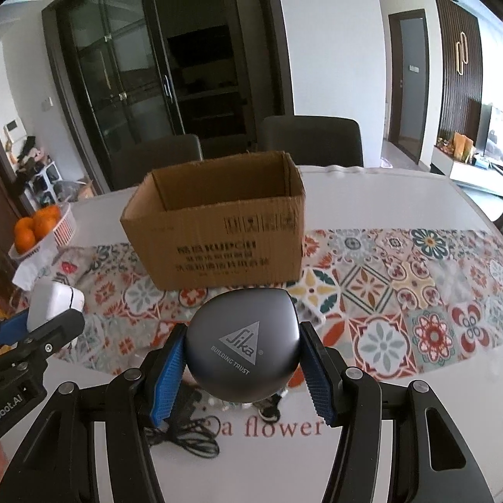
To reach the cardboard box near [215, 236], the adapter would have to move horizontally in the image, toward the right.
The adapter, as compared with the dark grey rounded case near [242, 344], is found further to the left in the image.
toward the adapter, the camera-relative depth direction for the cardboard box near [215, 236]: closer
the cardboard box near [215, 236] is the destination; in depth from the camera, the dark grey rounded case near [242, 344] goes farther
